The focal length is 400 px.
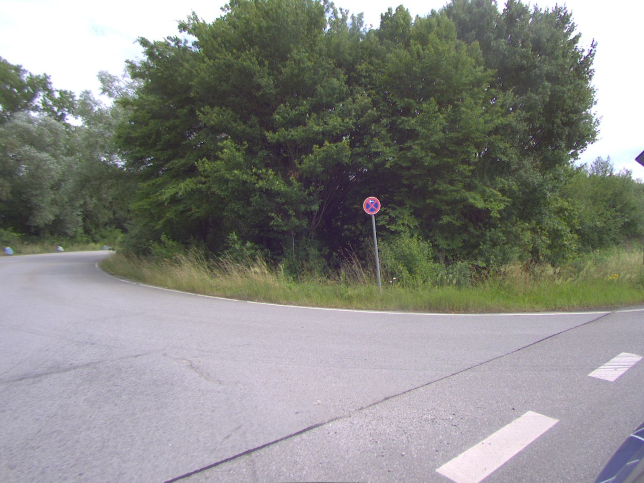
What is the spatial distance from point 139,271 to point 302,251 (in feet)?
21.5

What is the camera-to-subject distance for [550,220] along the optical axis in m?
14.8

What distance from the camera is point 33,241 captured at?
41.5m

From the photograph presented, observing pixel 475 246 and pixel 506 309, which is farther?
pixel 475 246

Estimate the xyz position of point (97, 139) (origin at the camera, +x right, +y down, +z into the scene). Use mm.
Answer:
(-13312, -5849, 23634)

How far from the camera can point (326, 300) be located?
9258 mm

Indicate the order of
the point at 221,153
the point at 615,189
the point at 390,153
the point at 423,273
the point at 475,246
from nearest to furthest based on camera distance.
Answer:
the point at 423,273 → the point at 390,153 → the point at 221,153 → the point at 475,246 → the point at 615,189

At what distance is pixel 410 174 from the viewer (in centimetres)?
1262

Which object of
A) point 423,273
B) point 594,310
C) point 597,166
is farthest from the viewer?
point 597,166

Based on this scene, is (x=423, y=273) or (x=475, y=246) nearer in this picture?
(x=423, y=273)

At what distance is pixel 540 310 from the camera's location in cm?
849

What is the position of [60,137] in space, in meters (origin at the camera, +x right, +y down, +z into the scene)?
(-26.39, -10.07, 40.26)

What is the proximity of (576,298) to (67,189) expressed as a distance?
2857 centimetres

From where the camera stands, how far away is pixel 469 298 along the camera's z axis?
8.89 m

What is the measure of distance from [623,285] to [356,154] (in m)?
7.99

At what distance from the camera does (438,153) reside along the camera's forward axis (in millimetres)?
13530

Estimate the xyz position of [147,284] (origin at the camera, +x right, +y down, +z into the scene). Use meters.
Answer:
(-5.75, 1.37, 13.20)

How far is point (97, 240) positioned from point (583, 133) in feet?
176

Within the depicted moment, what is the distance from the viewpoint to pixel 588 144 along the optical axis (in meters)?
14.8

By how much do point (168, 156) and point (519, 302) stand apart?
14.8 metres

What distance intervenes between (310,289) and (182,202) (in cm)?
829

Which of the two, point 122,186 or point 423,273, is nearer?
point 423,273

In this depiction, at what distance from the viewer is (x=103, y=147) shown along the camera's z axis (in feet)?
79.7
